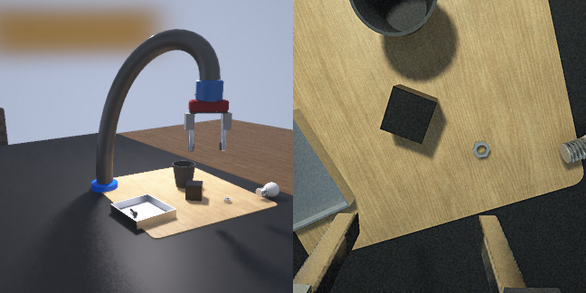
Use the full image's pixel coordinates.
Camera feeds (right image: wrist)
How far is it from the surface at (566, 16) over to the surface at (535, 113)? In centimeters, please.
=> 11.3 centimeters
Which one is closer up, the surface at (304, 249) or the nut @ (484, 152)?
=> the nut @ (484, 152)
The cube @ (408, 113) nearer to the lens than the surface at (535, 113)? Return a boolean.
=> true
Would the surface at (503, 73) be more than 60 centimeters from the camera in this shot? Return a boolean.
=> false
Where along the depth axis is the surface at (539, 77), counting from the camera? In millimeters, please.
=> 299 millimeters
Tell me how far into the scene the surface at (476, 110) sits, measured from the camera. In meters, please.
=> 0.311 meters
